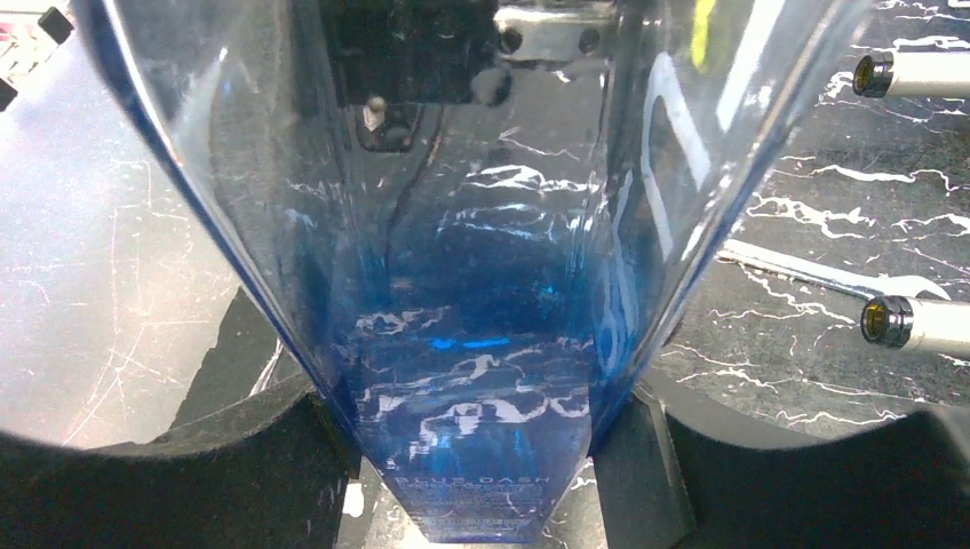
- Suppose someone mistakenly exchanged the positions of the wrench seen at (857, 283) and the blue bottle seen at (466, 170). Would the blue bottle seen at (466, 170) end up on the left or right of the wrench seen at (857, 283) from this camera's view?
a) left
b) right
- b
- If I nudge the wrench seen at (857, 283) away from the blue bottle seen at (466, 170), which way does it travel in the photo, right or left?
a) right
b) left
- a
